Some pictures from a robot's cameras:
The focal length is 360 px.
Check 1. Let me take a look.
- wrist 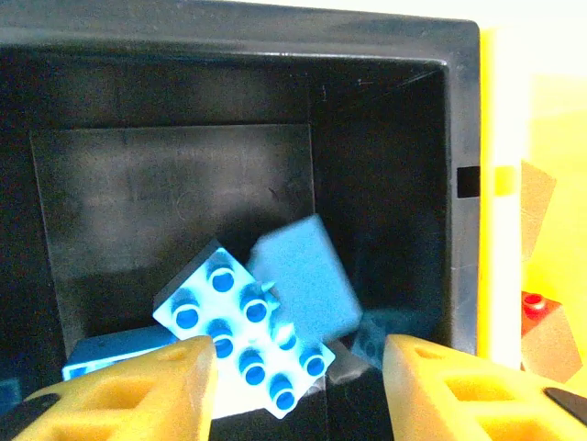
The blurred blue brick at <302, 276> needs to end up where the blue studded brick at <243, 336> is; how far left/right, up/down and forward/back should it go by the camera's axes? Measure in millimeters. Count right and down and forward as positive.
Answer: -21, +21, +0
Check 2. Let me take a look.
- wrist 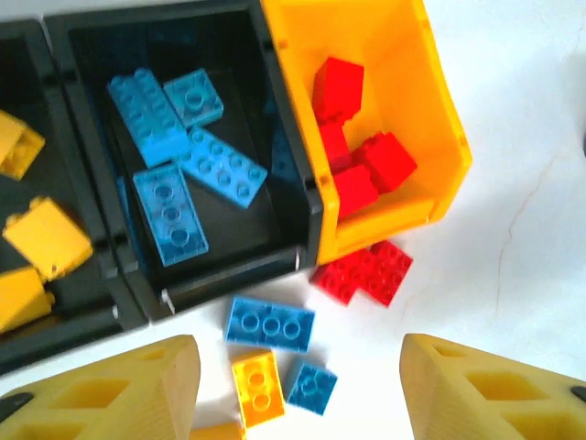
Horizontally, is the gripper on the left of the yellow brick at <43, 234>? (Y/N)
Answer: N
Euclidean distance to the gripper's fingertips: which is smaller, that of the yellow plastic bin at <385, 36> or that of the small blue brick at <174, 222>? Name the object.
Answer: small blue brick
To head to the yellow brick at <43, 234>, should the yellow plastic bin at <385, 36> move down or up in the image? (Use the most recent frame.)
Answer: down
